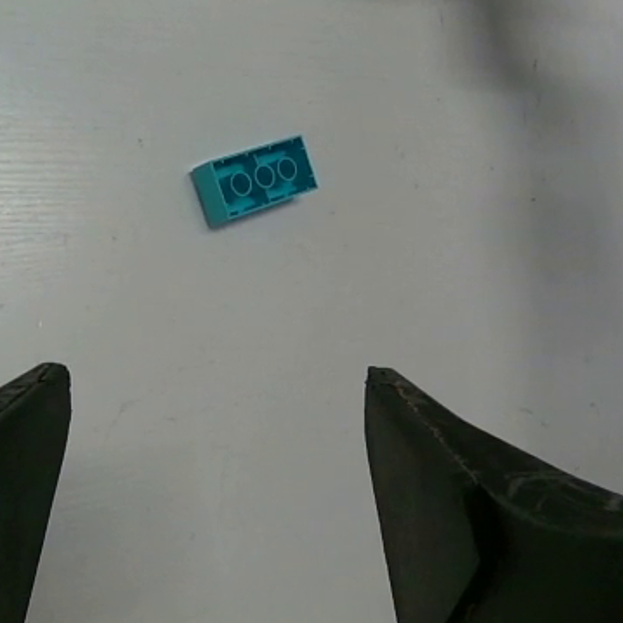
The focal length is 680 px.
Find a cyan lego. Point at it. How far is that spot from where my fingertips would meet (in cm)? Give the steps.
Where the fingertips would meet: pixel (214, 381), depth ~ 14.9 cm
Cyan lego: pixel (242, 184), depth ~ 36.5 cm
Forward = object depth - fingertip depth = 36.5 - 14.9 = 21.6 cm
Right of the fingertips ~ 0.7 cm
Down from the fingertips ~ -8.1 cm
Distance = sqrt(forward**2 + right**2 + down**2) = sqrt(21.6**2 + 0.7**2 + (-8.1)**2) = 23.1 cm
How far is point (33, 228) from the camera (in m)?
0.321
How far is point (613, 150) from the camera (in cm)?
58.8
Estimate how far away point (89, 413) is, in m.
0.330
